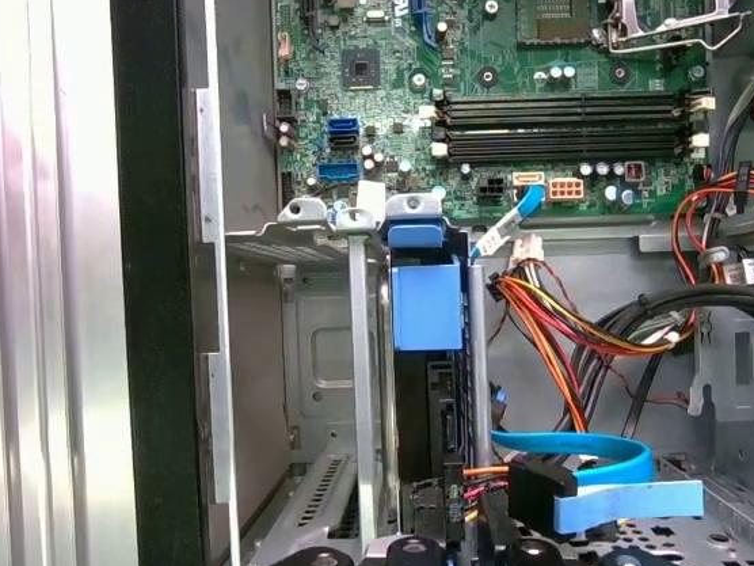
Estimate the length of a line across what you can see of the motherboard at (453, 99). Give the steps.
Physical size ≈ 23.4 cm
Edges: (277, 99), (697, 99)
Apparent size = 697 − 277 = 420 px
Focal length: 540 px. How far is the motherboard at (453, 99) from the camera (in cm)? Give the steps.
Depth = focal length × physical size ÷ apparent size = 540 × 23.4 ÷ 420 = 30.1 cm
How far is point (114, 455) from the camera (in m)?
0.33
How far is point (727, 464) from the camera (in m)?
0.30
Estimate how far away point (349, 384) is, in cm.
32.6
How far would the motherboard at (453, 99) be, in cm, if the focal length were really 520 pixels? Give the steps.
Depth = focal length × physical size ÷ apparent size = 520 × 23.4 ÷ 420 = 29.0 cm
